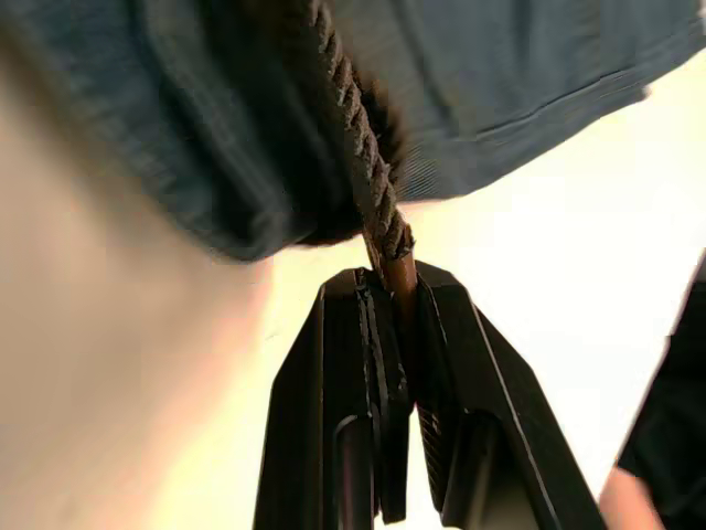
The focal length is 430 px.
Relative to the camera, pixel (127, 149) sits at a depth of 4in.
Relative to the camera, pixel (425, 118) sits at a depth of 6in.
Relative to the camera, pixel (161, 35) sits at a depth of 4in.
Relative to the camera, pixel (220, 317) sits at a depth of 5in.
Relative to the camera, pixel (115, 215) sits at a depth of 4in.
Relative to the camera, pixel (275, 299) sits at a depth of 5in.
